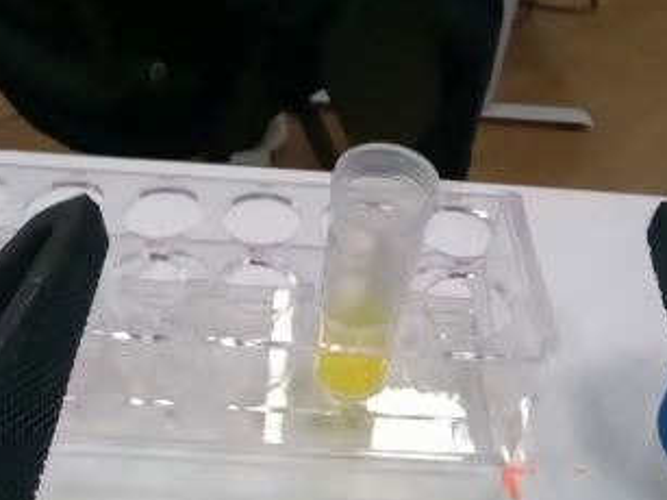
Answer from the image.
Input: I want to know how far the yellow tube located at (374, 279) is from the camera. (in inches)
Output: About 8.4 in.
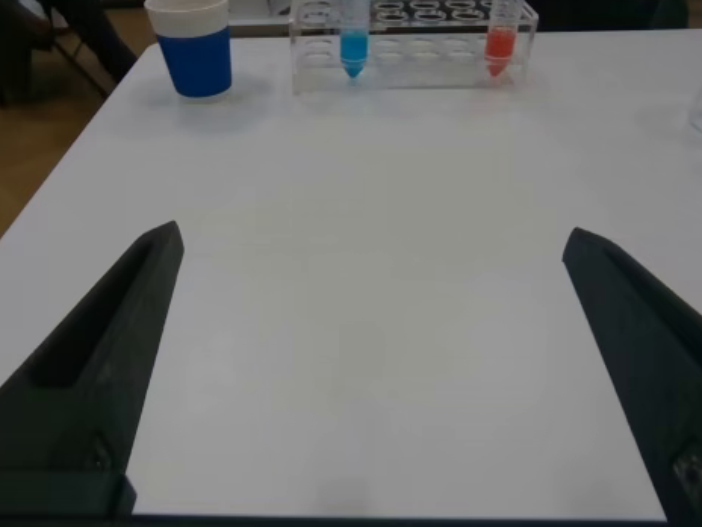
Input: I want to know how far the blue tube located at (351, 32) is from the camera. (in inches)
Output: About 18.4 in.
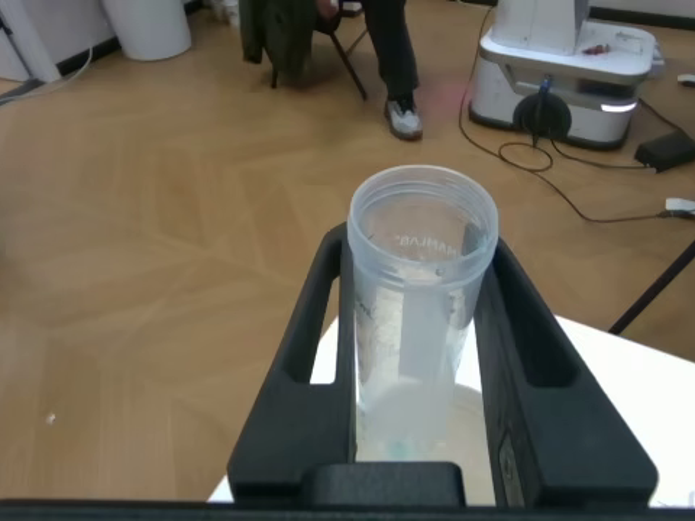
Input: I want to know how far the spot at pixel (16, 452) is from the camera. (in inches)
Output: About 39.4 in.
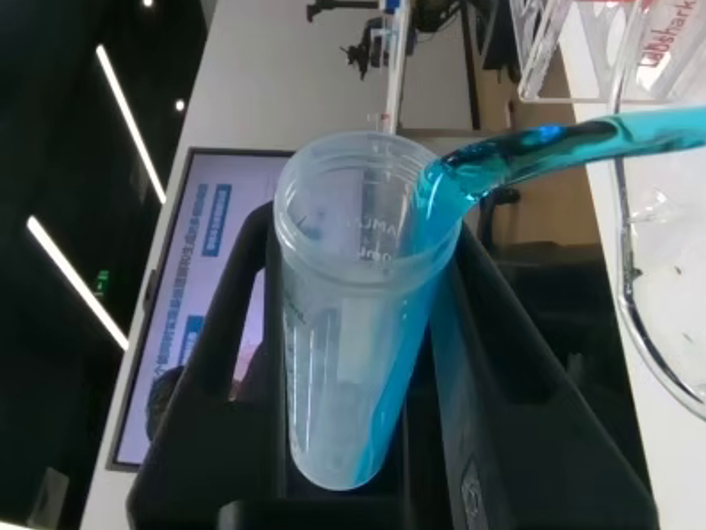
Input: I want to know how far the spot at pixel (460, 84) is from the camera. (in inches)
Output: About 173.0 in.
